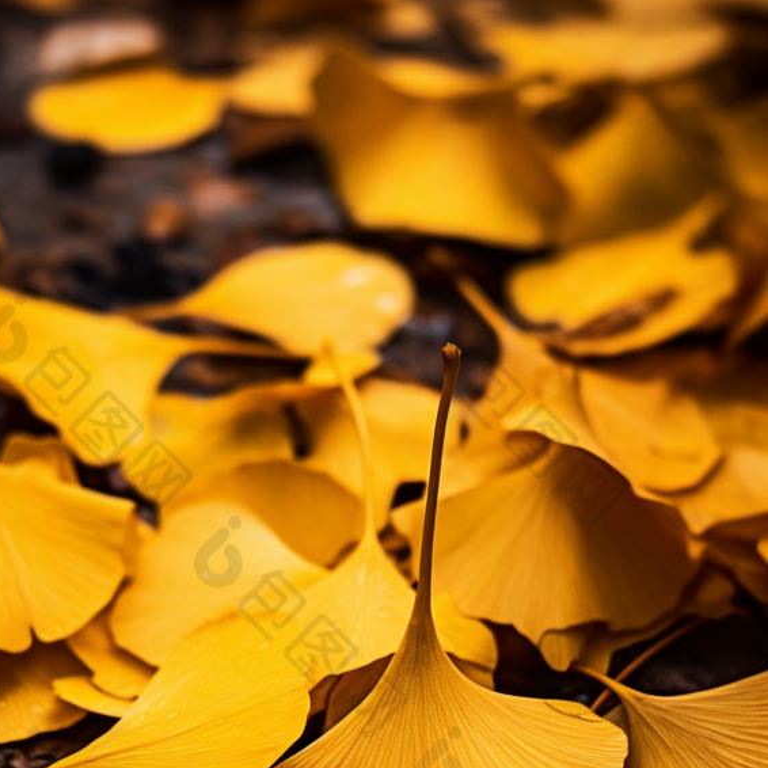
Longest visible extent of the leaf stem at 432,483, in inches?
1.8 in
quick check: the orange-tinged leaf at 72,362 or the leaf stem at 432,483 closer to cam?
The leaf stem
